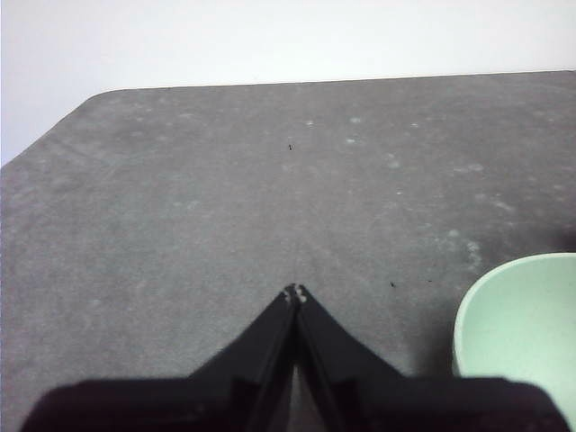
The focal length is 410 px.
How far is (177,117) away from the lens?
0.635m

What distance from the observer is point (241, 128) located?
58.5 cm

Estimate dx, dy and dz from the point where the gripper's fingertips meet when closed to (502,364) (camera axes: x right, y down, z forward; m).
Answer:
(0.111, 0.052, 0.086)

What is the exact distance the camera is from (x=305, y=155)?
50.1 centimetres

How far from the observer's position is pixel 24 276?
0.333 metres

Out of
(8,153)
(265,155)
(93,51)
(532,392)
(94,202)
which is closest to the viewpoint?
(532,392)

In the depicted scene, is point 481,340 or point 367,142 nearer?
point 481,340

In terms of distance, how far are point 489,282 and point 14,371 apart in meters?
0.285

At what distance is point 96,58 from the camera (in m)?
0.725

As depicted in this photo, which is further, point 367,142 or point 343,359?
point 367,142

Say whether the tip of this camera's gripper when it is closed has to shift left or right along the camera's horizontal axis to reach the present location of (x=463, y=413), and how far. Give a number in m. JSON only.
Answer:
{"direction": "right", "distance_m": 0.021}

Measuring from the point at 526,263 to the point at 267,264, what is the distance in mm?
187

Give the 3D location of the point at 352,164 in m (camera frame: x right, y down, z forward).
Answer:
(0.067, -0.061, 0.477)

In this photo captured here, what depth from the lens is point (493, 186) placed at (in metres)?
0.420

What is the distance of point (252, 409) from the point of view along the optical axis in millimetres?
69

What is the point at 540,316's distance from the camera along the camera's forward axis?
0.724 feet

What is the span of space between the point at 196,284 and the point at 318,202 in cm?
15.2

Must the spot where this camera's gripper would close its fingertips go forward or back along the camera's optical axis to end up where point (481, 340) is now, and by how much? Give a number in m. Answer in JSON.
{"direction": "forward", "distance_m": 0.073}

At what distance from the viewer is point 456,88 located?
27.15 inches

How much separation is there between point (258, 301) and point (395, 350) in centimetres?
10.1

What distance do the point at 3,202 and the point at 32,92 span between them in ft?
1.364

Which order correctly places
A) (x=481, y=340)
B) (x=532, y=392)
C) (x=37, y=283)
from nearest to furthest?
(x=532, y=392) → (x=481, y=340) → (x=37, y=283)

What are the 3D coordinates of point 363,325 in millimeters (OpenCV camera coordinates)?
(46, 74, 277)

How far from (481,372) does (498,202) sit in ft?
0.761

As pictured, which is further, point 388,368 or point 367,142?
point 367,142

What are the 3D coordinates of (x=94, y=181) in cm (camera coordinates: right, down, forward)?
(-22.8, -4.0, 46.7)

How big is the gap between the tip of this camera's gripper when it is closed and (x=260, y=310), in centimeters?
16.6
